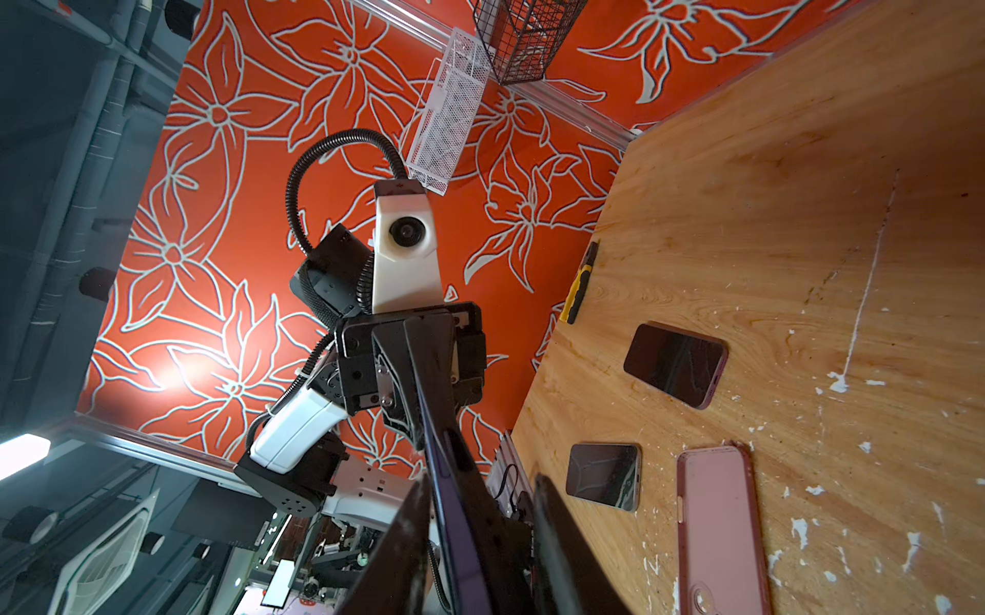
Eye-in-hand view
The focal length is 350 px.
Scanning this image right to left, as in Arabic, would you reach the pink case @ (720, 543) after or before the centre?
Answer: before
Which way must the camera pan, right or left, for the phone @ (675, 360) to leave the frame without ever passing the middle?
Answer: left
